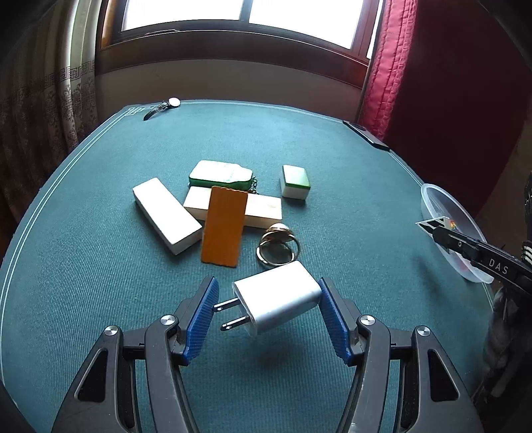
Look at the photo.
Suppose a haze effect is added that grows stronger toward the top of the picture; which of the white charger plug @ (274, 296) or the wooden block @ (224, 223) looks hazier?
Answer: the wooden block
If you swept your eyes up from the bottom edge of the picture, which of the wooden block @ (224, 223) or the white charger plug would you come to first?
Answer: the white charger plug
